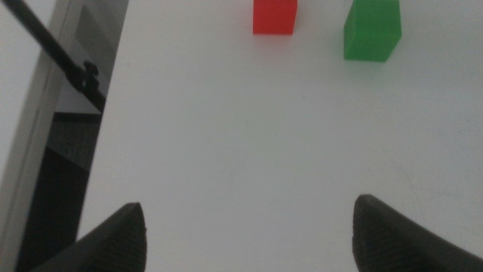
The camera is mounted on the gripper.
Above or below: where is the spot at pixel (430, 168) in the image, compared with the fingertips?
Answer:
In the image, the spot at pixel (430, 168) is above the fingertips.
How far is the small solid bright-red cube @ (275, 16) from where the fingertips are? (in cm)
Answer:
The distance separating the small solid bright-red cube @ (275, 16) from the fingertips is 33.8 cm.
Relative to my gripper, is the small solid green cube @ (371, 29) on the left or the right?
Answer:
Relative to the gripper, the small solid green cube @ (371, 29) is on the right.
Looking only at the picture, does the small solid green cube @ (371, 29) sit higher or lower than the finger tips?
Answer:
In the picture, the small solid green cube @ (371, 29) appears higher than the finger tips.
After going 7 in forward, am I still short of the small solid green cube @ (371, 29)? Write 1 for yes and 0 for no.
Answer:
1
